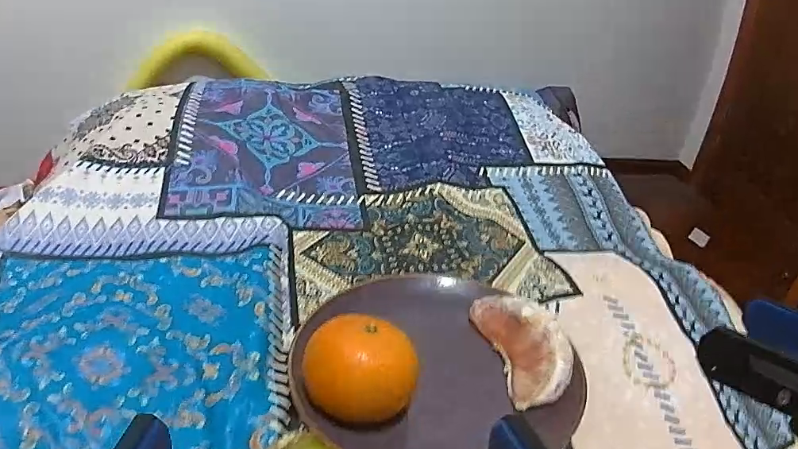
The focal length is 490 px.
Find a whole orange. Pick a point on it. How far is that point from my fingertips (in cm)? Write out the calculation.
Where the fingertips would meet: at (331, 419), depth ≈ 13.1 cm
Whole orange: at (360, 368), depth ≈ 26.0 cm
Forward = object depth - fingertip depth = 26.0 - 13.1 = 12.9 cm
Right of the fingertips ≈ 1.5 cm
Down from the fingertips ≈ 0.6 cm
Total distance = sqrt(forward^2 + right^2 + down^2) = sqrt(12.9^2 + 1.5^2 + 0.6^2) = 13.0 cm
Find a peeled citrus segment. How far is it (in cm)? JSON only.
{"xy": [526, 352], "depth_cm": 30.6}
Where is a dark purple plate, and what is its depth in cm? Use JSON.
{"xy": [442, 439], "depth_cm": 27.5}
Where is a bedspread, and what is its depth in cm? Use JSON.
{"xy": [109, 352], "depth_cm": 29.9}
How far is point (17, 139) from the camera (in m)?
1.13
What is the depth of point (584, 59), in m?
1.39
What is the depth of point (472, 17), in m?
1.23
